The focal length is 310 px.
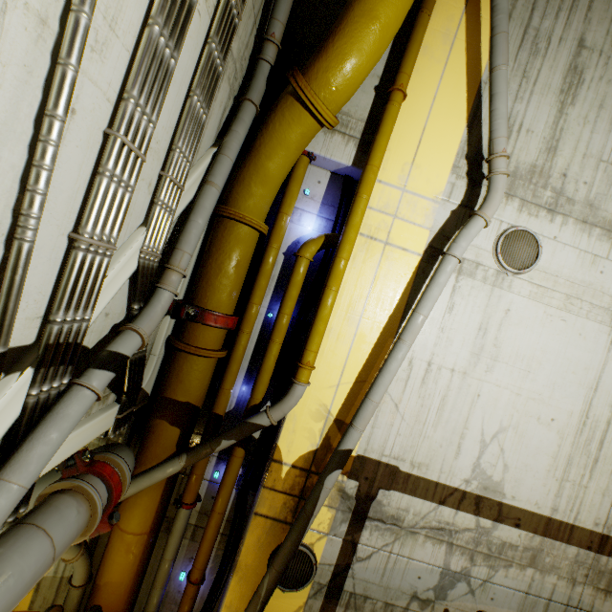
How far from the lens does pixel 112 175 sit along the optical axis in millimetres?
2400

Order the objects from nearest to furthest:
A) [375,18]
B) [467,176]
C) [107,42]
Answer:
[107,42] → [375,18] → [467,176]

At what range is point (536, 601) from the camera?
5.38m

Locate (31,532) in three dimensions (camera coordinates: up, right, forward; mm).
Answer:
(-1852, -2251, 2506)

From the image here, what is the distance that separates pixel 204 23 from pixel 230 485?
6.28 meters

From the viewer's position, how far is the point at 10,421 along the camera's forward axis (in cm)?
228

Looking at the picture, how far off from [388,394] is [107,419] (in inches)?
162

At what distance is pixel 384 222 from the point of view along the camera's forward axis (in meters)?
5.14

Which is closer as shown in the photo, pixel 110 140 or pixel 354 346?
pixel 110 140

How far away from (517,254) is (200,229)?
5.13 meters

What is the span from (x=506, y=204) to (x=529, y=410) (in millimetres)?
3592

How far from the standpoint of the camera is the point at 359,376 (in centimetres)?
516

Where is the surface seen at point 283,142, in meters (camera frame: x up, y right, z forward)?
(2.44, -0.34, 4.57)

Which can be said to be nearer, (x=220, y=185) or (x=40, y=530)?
(x=40, y=530)

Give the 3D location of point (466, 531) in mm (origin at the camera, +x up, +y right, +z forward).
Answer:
(-3895, 2771, 5293)

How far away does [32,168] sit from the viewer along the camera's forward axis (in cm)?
183

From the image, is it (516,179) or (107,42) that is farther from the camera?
(516,179)

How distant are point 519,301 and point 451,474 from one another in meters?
3.20

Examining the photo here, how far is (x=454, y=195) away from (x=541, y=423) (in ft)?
13.9

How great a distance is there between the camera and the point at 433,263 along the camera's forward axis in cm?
520

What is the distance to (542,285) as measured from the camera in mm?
5293

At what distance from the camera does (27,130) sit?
1803 millimetres

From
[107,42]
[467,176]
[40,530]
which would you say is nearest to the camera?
[107,42]
